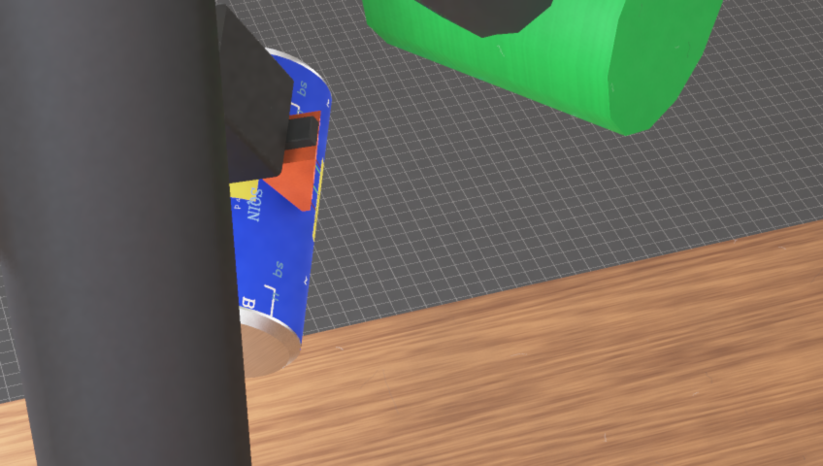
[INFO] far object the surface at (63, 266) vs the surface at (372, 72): the surface at (372, 72)
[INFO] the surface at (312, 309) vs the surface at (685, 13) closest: the surface at (685, 13)
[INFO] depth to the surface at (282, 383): 98.2 cm
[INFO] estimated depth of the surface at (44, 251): 47.1 cm
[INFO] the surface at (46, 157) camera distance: 45.0 cm
